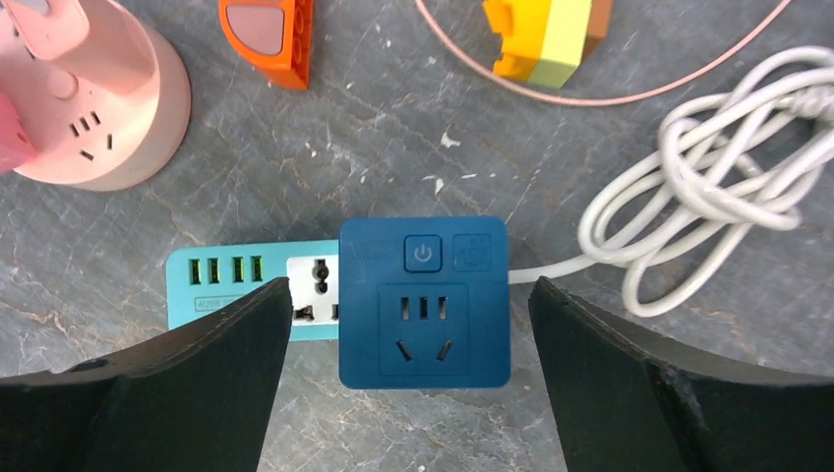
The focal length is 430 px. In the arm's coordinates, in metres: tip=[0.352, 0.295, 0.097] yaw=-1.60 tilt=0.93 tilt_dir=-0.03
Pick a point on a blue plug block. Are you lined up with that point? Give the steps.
Blue plug block: at (423, 300)
Spot straight below the gripper: (410, 285)
Gap right in the picture ≈ 0.005 m
Gap up in the picture ≈ -0.005 m
Picture right, in the arm's axes = (cos(yaw), sin(yaw)) = (cos(-1.60), sin(-1.60)) = (-0.029, -1.000)
Picture up, in the arm's axes = (-sin(yaw), cos(yaw)) = (1.000, -0.029)
Move = gap right · picture right + gap up · picture up = 0.005 · (-0.029, -1.000) + (-0.005) · (1.000, -0.029) = (-0.005, -0.005) m
New position = tip + move = (0.352, 0.295) + (-0.005, -0.005) = (0.347, 0.290) m
Distance to move = √((-0.005)² + (-0.005)²) = 0.007 m
Lined up (within 0.02 m)? 0.007 < 0.02, so yes
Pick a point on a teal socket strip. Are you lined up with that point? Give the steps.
Teal socket strip: at (226, 280)
Spot straight below the gripper: (410, 285)
Gap right in the picture ≈ -0.091 m
Gap up in the picture ≈ -0.002 m
Picture right, in the arm's axes = (cos(yaw), sin(yaw)) = (cos(-1.60), sin(-1.60)) = (-0.029, -1.000)
Picture up, in the arm's axes = (-sin(yaw), cos(yaw)) = (1.000, -0.029)
Move = gap right · picture right + gap up · picture up = -0.091 · (-0.029, -1.000) + (-0.002) · (1.000, -0.029) = (0.001, 0.091) m
New position = tip + move = (0.352, 0.295) + (0.001, 0.091) = (0.353, 0.386) m
Distance to move = √(0.001² + 0.091²) = 0.091 m
Lined up (within 0.02 m)? 0.091 ≥ 0.02, so no
